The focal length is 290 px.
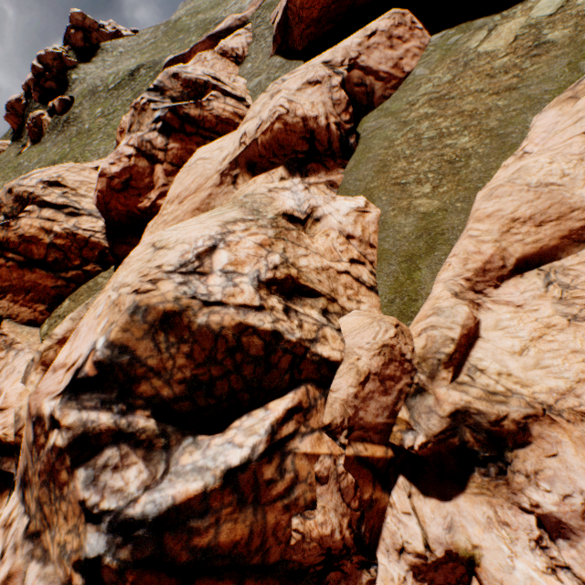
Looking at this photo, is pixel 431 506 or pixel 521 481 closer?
pixel 521 481

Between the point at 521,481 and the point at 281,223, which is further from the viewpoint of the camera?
the point at 281,223

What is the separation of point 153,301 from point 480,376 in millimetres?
8407

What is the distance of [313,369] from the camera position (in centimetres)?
757

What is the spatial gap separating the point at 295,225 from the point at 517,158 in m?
8.87

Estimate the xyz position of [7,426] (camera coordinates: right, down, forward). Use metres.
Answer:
(-13.89, 6.53, 14.27)

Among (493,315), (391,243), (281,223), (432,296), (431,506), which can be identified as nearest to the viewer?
(431,506)

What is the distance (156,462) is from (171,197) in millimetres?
17231

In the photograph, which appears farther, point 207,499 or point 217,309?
point 217,309

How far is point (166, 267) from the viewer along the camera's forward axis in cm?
810

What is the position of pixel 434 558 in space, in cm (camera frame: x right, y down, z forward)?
(318, 594, 654)

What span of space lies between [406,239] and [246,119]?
14.1 metres

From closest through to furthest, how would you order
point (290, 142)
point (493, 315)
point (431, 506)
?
point (431, 506), point (493, 315), point (290, 142)

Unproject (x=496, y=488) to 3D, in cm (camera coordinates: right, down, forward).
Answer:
(461, 442, 660)

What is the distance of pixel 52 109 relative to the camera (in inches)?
2095

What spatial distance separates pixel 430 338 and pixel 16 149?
8160 cm

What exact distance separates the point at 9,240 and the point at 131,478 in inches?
1036

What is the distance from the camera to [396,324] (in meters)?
8.25

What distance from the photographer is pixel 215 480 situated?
6230mm

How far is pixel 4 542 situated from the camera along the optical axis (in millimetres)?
7207

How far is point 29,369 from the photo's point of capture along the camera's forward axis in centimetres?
1644

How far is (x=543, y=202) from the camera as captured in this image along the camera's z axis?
815cm

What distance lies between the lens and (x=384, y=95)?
17625 millimetres
